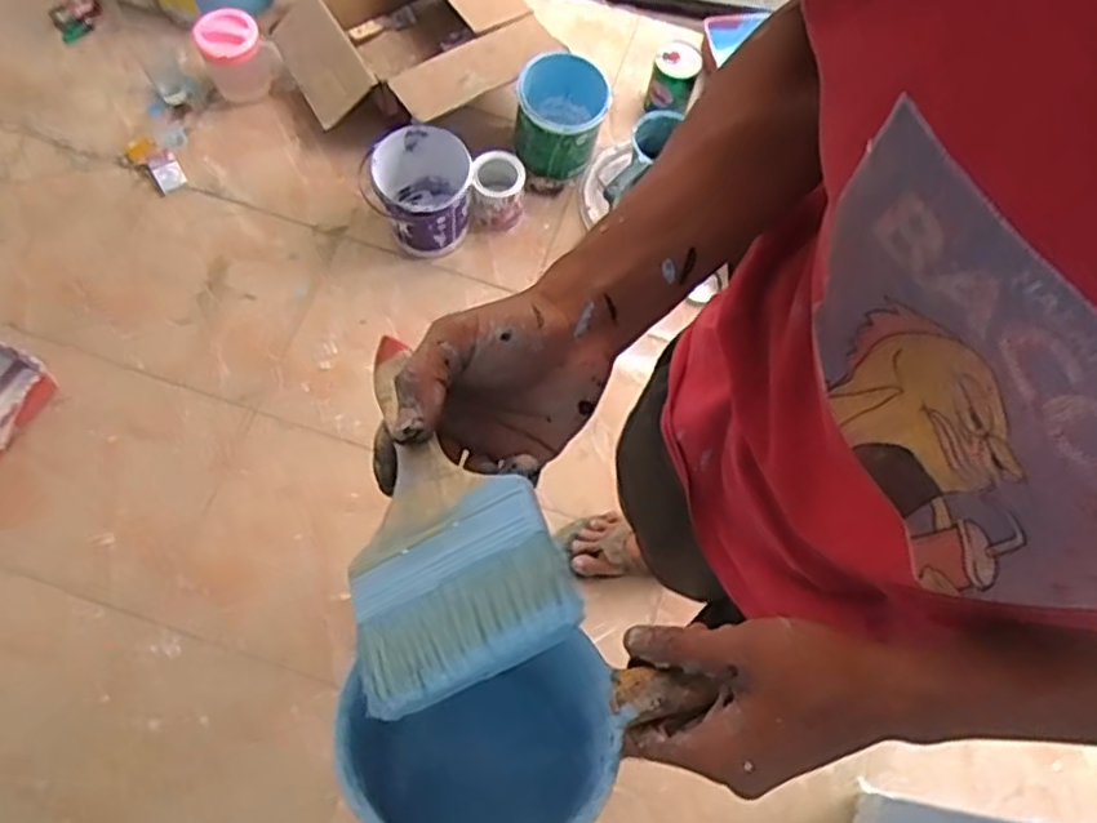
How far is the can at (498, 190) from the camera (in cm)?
157.2
